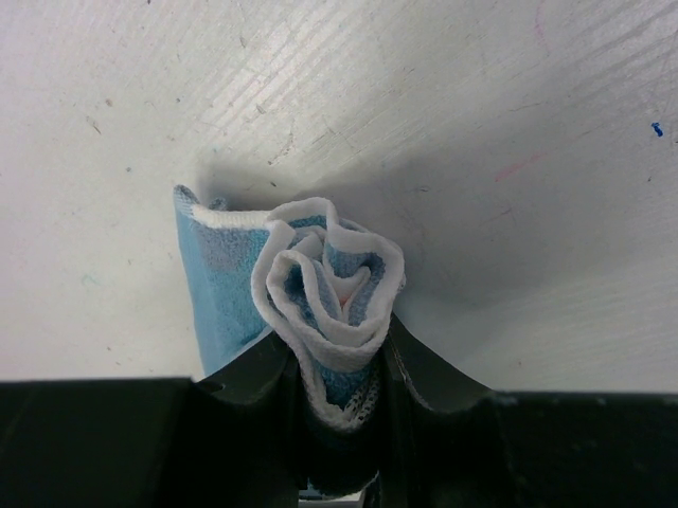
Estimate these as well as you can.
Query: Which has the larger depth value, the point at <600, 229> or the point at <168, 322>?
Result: the point at <168, 322>
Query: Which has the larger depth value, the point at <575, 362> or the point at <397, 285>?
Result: the point at <575, 362>
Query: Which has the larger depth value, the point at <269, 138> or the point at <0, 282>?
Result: the point at <0, 282>
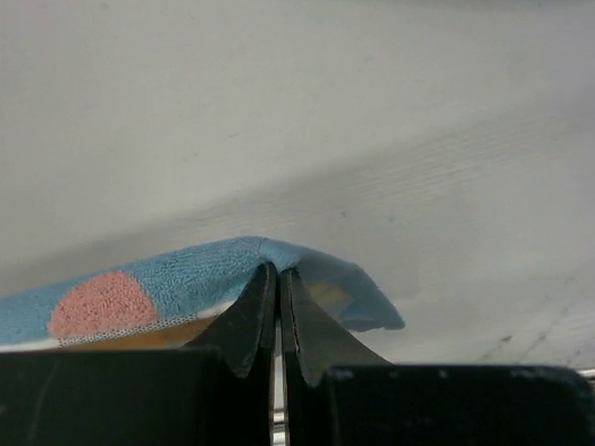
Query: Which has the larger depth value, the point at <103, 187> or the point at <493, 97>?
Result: the point at <103, 187>
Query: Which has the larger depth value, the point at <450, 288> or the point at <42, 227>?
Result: the point at <42, 227>
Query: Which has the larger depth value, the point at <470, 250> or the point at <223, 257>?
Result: the point at <470, 250>
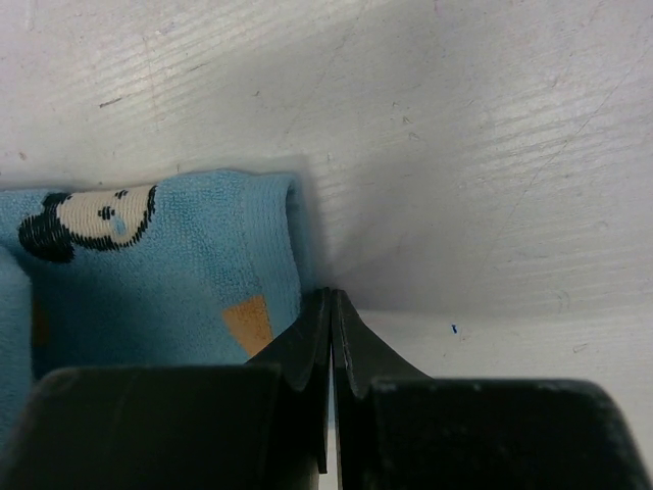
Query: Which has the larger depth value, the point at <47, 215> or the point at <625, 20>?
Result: the point at <47, 215>
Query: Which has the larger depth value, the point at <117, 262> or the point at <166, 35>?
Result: the point at <117, 262>
